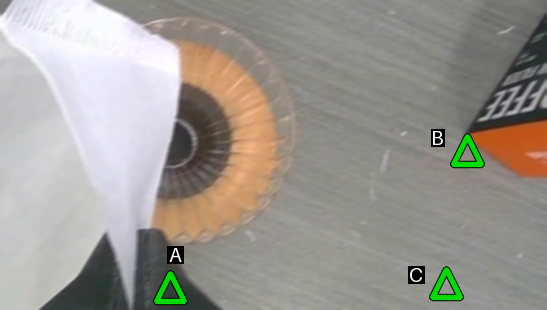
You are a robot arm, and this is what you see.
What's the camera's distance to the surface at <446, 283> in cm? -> 49.1 cm
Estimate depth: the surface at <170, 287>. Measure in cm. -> 10.1 cm
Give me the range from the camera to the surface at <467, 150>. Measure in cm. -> 50.2 cm
